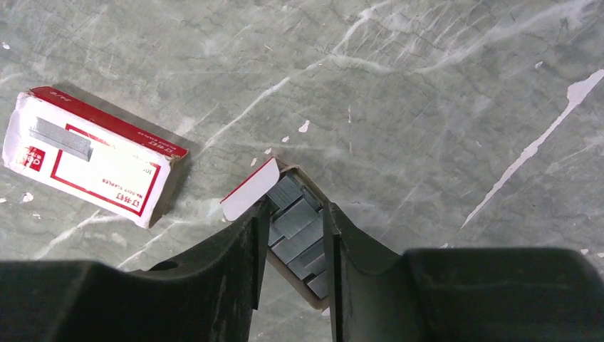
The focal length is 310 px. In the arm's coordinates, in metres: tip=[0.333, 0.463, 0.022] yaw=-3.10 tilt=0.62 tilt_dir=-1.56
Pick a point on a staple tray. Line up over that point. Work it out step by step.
Staple tray: pixel (295, 231)
Spot straight below the gripper: (295, 205)
Offset right in the image ~ 0.000 m
Offset up in the image ~ -0.014 m
Image right, in the arm's axes = (cos(yaw), sin(yaw)) = (cos(-3.10), sin(-3.10)) = (-0.999, -0.042)
Image up, in the arm's axes = (-sin(yaw), cos(yaw)) = (0.042, -0.999)
Move = offset right * image right + offset up * image up = 0.000 * (-0.999, -0.042) + (-0.014) * (0.042, -0.999) = (-0.001, 0.014) m
New position = tip + move = (0.333, 0.463) + (-0.001, 0.014) = (0.332, 0.477) m
Length of the move = sqrt((-0.001)**2 + 0.014**2) = 0.014 m
Lined up to begin with (within 0.02 m)? 0.014 < 0.02, so yes
